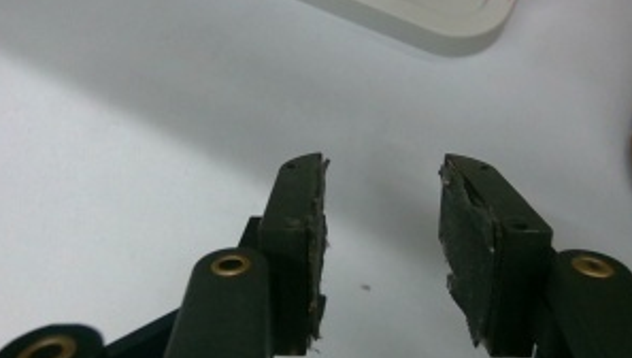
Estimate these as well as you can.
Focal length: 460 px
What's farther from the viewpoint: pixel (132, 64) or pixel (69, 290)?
pixel (132, 64)
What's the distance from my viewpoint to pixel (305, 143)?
That's 16.3 cm.
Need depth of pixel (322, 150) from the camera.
Approximately 16.2 cm.
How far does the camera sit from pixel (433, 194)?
Close to 15.3 cm.
